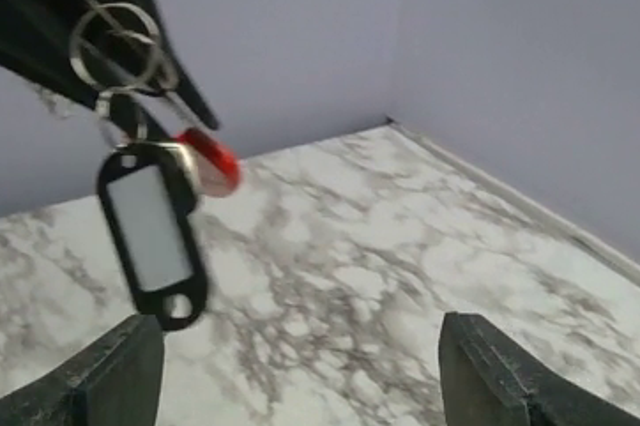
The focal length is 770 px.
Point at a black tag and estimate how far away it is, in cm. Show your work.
Location: (147, 193)
Endpoints: (117, 249), (189, 224)
Size in the image = sqrt((189 - 117)^2 + (249 - 224)^2) = 76 px
Real size: about 1.9 cm
Depth = focal length * real size / size in the image = 770 * 1.9 / 76 = 19.2 cm
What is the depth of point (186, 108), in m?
0.213
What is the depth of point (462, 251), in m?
0.807
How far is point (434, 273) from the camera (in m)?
0.773
